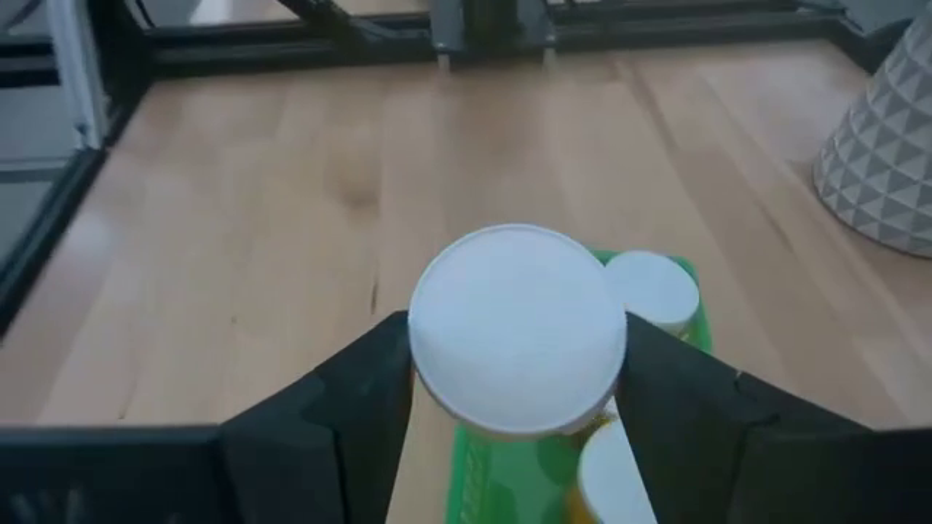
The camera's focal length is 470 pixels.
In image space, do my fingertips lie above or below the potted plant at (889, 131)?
below

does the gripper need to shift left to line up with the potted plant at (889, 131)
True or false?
false

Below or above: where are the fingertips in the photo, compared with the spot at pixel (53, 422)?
above

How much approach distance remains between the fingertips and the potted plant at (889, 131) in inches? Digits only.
8.3

